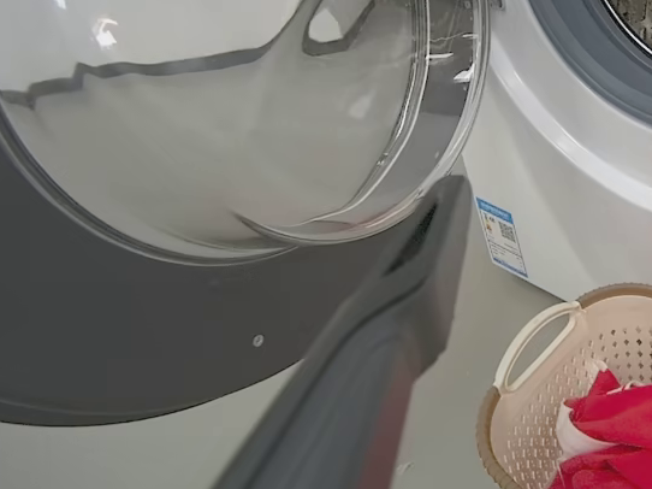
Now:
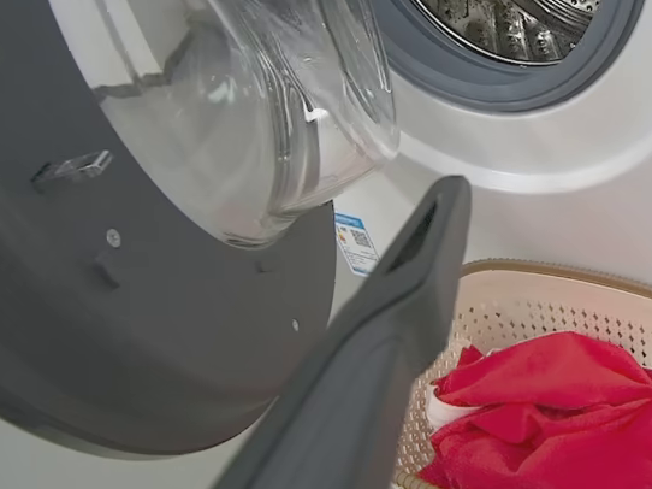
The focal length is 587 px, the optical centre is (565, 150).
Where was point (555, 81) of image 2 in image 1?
out of view
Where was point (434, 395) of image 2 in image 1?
[569, 419]
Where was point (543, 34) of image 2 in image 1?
out of view
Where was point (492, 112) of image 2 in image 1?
out of view
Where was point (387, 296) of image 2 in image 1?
on the gripper
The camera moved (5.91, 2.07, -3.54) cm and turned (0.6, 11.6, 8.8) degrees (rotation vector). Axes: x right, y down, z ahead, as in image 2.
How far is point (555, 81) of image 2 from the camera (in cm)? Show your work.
Same point in image 1: out of view, so can't triangulate
Depth by eye ~ 52.5 cm
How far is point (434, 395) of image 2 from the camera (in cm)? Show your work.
Same point in image 1: (569, 419)
Lens distortion: small
With the camera's turn undone = (569, 419) rotated by (-0.6, -11.6, -8.8) degrees = (492, 435)
Shift in x = 492 - 434 = 58 px
Pixels from centre = 492 - 565 = -73 px
Depth = (focal length * move right - pixels from centre * move ahead) / shift = (587 * 5.91 - (-73) * (-3.54)) / 58 = (3469.17 - 258.42) / 58 = 3210.75 / 58 = 55.4 cm
